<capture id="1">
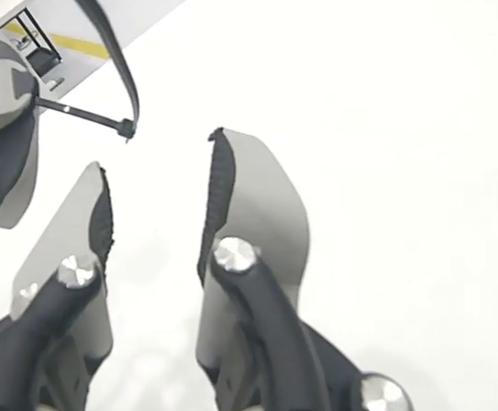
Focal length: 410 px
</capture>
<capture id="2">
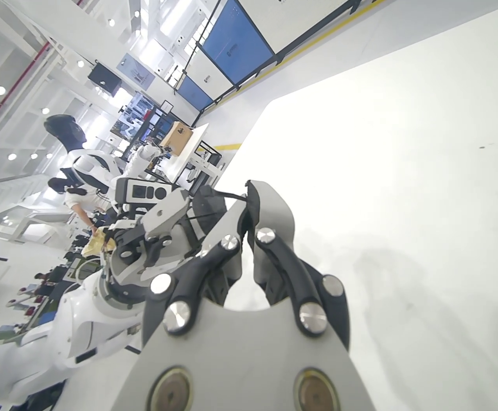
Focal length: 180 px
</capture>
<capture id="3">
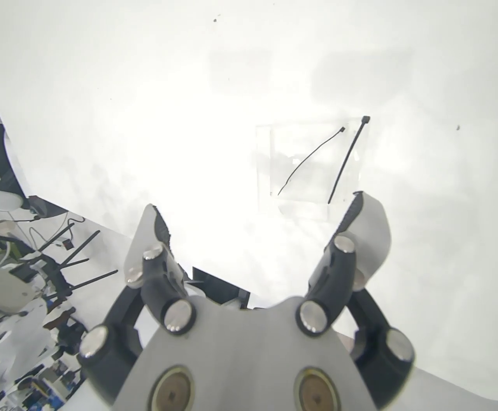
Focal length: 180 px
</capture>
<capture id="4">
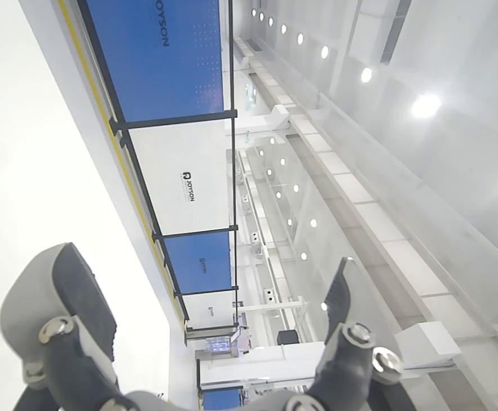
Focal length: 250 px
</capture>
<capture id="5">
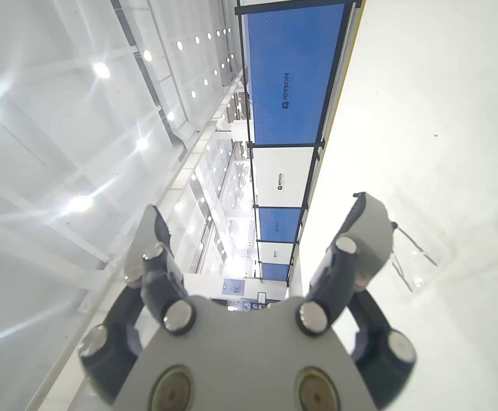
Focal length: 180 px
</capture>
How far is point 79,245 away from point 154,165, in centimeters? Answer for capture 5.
roughly 189.0 cm
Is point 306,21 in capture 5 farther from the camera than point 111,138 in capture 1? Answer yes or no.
yes
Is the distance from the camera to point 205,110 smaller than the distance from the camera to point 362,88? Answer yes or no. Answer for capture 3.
no
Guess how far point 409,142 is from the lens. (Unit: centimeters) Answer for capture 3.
roughly 15.7 cm
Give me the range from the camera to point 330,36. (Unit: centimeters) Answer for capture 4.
roughly 504.7 cm
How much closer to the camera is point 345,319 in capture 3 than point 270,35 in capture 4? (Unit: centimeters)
671.6 cm
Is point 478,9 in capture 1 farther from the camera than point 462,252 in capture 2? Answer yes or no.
yes
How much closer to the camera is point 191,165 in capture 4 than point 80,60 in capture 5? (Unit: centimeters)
66.2 cm
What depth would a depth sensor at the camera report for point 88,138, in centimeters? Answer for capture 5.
roughly 265.9 cm
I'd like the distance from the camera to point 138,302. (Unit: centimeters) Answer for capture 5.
roughly 7.6 cm
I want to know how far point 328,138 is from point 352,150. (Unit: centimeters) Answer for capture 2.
roughly 6.9 cm
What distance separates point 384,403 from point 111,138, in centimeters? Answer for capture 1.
roughly 43.2 cm
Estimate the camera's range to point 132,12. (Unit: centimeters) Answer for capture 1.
roughly 237.0 cm
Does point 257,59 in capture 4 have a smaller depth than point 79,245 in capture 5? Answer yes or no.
no
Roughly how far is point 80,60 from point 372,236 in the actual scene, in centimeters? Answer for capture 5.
roughly 399.0 cm
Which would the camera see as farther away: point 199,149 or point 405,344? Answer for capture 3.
point 199,149
